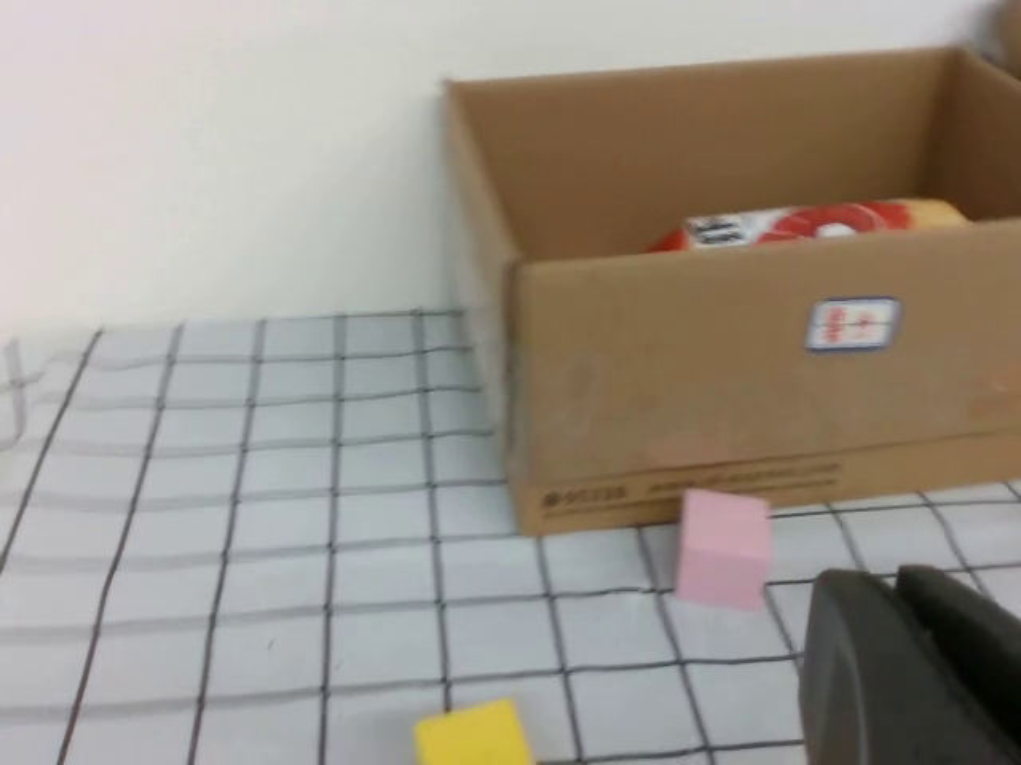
### How wide is the pink cube, for grasping purposes? Use cm. Digits only.
3.8

### Need depth of the pink cube from the camera. Use cm. Digits only.
40.6

